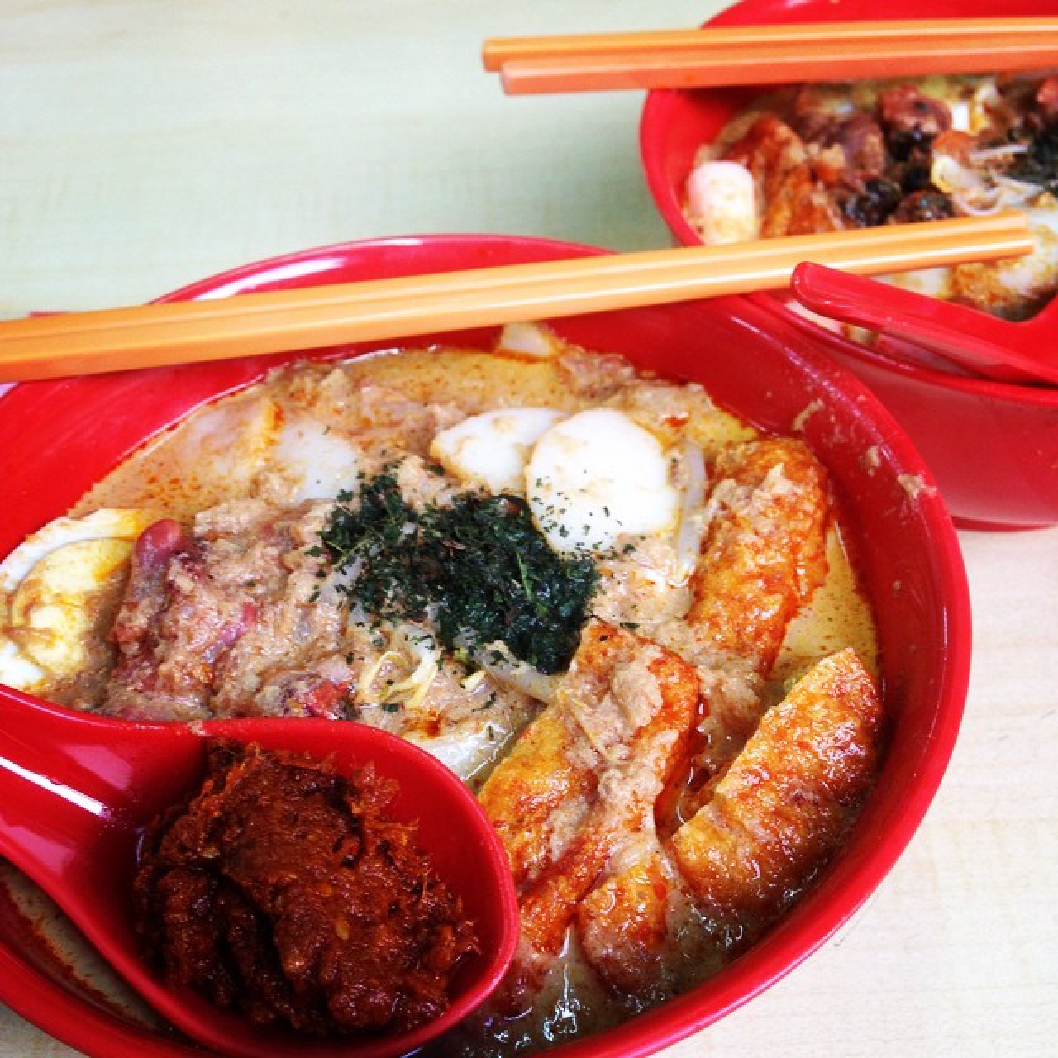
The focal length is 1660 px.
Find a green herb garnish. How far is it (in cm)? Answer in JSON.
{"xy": [460, 569], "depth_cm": 28.7}
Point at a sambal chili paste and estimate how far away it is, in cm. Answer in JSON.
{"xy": [298, 898], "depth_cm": 23.7}
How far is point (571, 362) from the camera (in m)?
0.331
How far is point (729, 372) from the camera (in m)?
0.317
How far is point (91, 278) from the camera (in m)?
0.402
